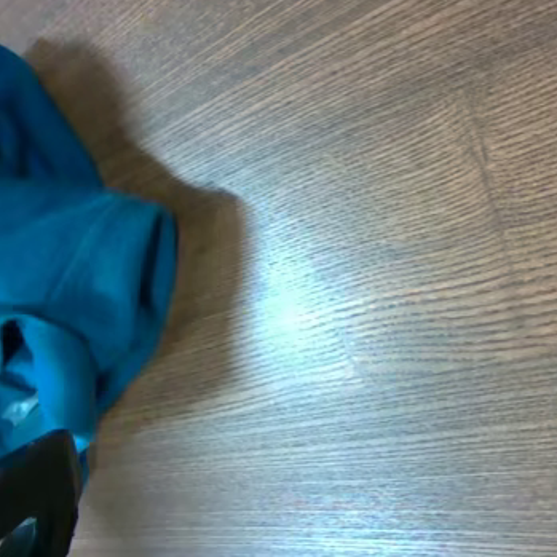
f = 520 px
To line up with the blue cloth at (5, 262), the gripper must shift left.
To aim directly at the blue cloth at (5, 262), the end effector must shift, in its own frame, down.
